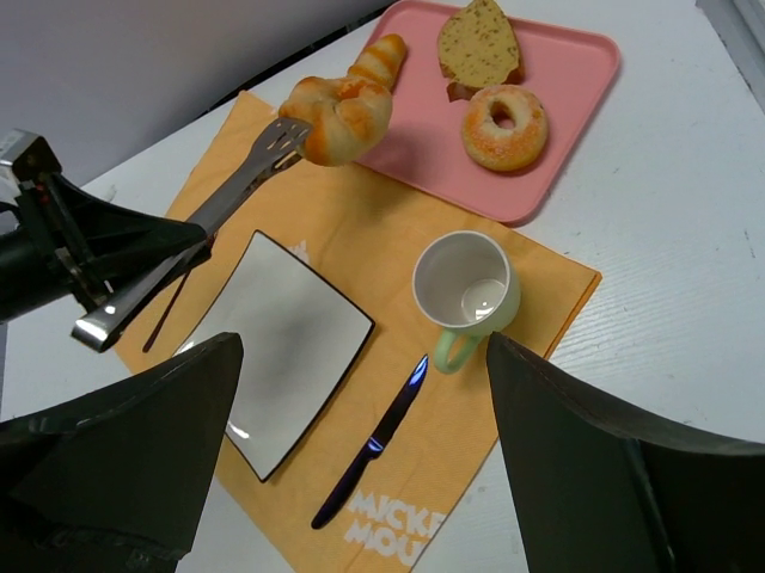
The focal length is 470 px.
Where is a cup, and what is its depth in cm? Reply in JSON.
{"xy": [466, 285], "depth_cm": 46.3}
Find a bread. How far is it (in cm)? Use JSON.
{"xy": [479, 50], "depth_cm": 50.4}
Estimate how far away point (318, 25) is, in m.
0.657
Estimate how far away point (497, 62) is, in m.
0.492
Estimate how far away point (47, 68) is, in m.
0.624
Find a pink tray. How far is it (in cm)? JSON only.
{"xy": [571, 65], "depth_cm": 48.6}
